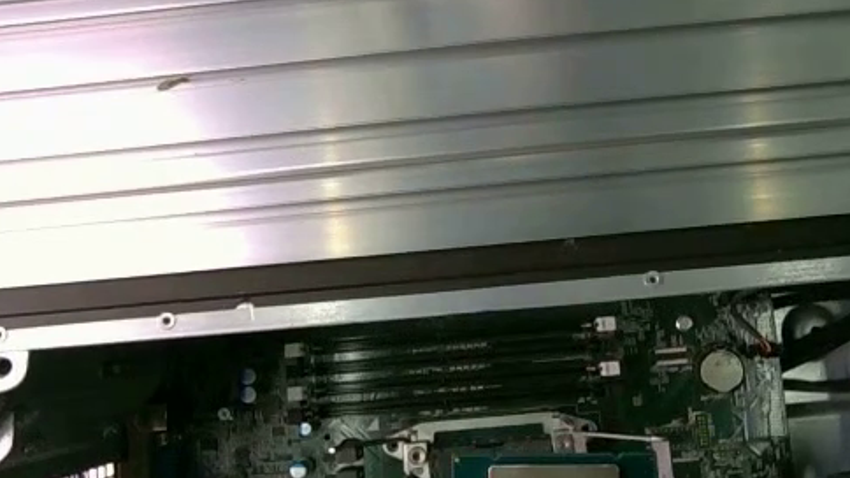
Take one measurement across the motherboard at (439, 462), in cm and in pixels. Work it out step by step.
True size ≈ 30.4 cm
Edges: (147, 476), (788, 446)
Apparent size = √((788 − 147)² + (476 − 446)²) = 642 px
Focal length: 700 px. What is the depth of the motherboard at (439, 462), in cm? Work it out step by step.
Depth = focal length × true size / apparent size = 700 × 30.4 / 642 = 33.1 cm
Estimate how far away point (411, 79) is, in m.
0.389
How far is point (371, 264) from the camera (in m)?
0.195
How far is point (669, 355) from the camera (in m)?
0.337
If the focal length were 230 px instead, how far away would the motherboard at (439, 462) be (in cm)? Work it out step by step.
Depth = focal length × true size / apparent size = 230 × 30.4 / 642 = 10.9 cm
